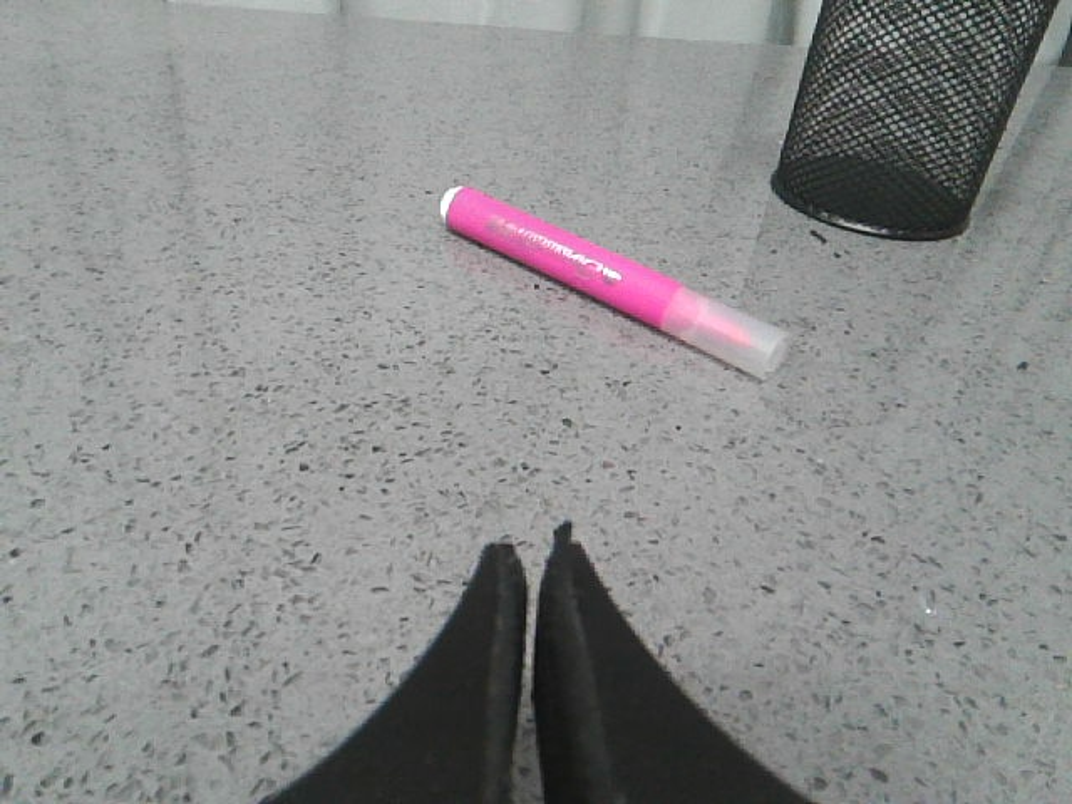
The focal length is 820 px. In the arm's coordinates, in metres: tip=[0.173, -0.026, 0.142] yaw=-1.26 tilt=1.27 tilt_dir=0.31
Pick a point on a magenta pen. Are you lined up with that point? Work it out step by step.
Magenta pen: at (607, 278)
Spot straight below the gripper: (525, 753)
Error right in the image: about 0.024 m
Error up in the image: about 0.152 m
Image right, in the arm's axes = (cos(yaw), sin(yaw)) = (cos(-1.26), sin(-1.26)) = (0.306, -0.952)
Image up, in the arm's axes = (-sin(yaw), cos(yaw)) = (0.952, 0.306)
Move = error right * image right + error up * image up = 0.024 * (0.306, -0.952) + 0.152 * (0.952, 0.306) = (0.152, 0.024) m
Target = tip + move = (0.173, -0.026) + (0.152, 0.024) = (0.325, -0.002) m
Length of the move = sqrt(0.152^2 + 0.024^2) = 0.154 m
Lined up (within 0.02 m)? 0.154 >= 0.02, so no
